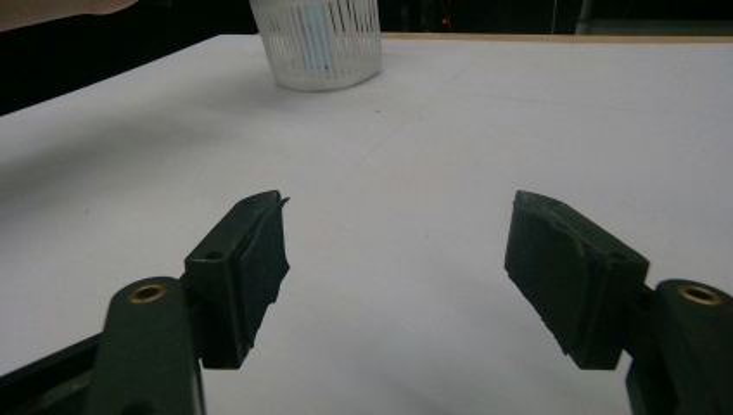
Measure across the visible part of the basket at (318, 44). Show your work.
Real span ~ 12.0 cm
Edges: (263, 45), (381, 45)
Apparent span = 381 - 263 = 118 px
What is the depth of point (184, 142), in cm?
33.2
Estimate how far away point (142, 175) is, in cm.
29.5
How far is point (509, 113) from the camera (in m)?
0.285
